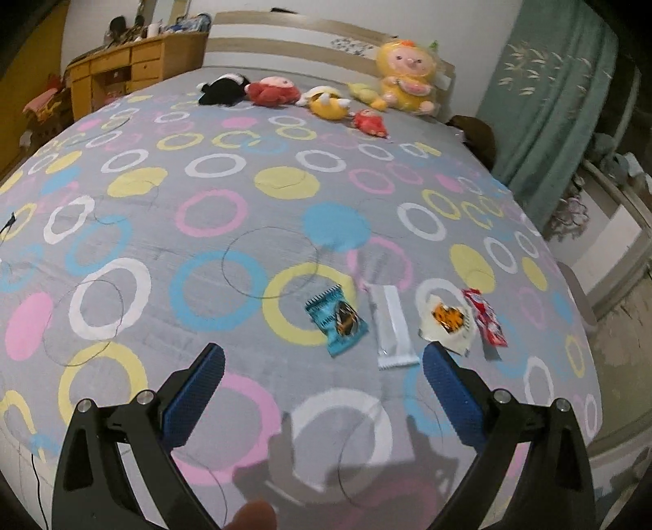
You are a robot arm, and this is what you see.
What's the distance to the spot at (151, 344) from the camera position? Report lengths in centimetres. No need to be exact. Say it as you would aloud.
eighteen centimetres
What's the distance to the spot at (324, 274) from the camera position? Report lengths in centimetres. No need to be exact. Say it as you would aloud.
twenty-nine centimetres
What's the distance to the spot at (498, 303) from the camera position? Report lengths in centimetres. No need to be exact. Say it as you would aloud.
thirty-five centimetres
